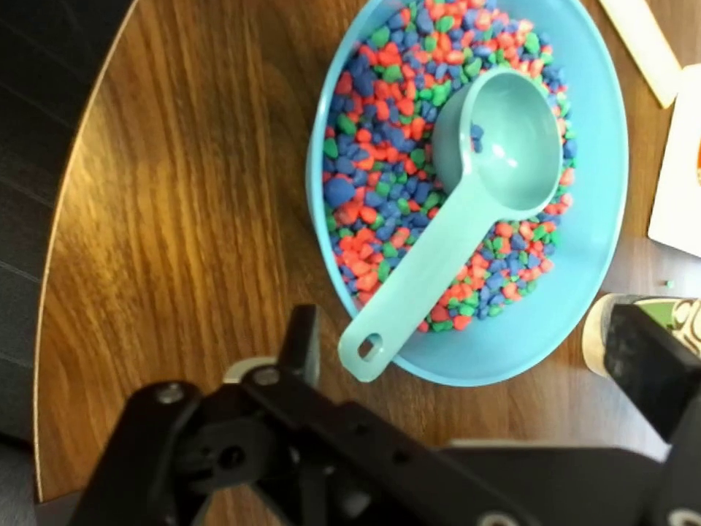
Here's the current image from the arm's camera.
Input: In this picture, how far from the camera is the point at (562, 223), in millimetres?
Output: It's roughly 275 millimetres from the lens.
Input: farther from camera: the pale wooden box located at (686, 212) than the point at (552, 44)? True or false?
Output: true
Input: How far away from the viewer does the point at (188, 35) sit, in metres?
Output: I'd say 0.208 metres.
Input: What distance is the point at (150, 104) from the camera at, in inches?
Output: I'd estimate 8.0 inches.
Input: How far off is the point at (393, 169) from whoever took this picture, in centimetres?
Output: Estimated at 22.6 centimetres.
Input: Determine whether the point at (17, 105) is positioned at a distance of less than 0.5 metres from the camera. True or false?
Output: false
